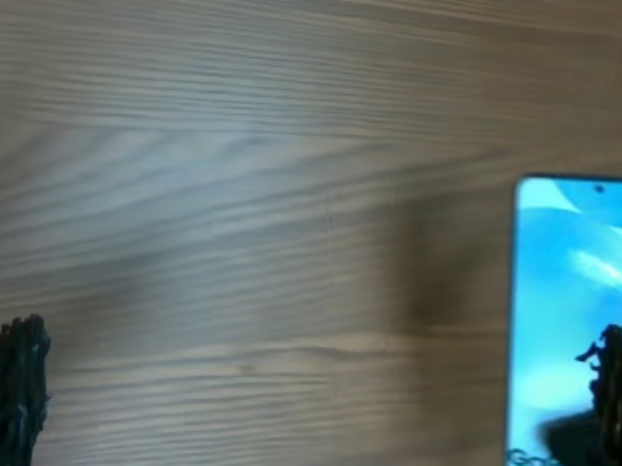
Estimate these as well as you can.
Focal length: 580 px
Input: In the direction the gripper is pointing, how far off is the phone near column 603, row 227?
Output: About 15.7 centimeters along the axis.
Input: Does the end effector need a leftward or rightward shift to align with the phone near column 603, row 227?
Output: Pretty sure it's right.
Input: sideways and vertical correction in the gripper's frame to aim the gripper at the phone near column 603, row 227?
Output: Shift 13.0 centimeters to the right and 7.6 centimeters down.
